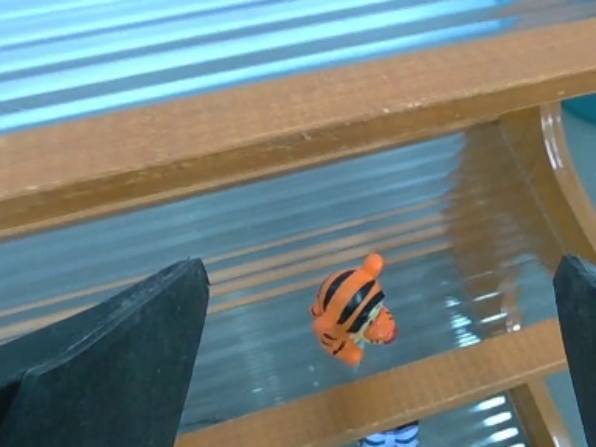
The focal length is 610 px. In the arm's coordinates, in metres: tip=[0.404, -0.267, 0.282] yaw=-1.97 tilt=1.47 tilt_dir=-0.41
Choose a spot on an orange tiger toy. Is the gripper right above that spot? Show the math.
Orange tiger toy: pixel (351, 315)
Spot straight below the gripper: (359, 393)
Offset right in the image ≈ -0.005 m
Offset up in the image ≈ 0.017 m
Image right, in the arm's axes = (cos(yaw), sin(yaw)) = (cos(-1.97), sin(-1.97)) = (-0.389, -0.921)
Image up, in the arm's axes = (-sin(yaw), cos(yaw)) = (0.921, -0.389)
Move = offset right × image right + offset up × image up = -0.005 × (-0.389, -0.921) + 0.017 × (0.921, -0.389) = (0.018, -0.002) m
Target = tip + move = (0.404, -0.267) + (0.018, -0.002) = (0.422, -0.269) m
Distance to move = √(0.018² + (-0.002)²) = 0.018 m
Lined up (within 0.02 m)? 0.018 < 0.02, so yes
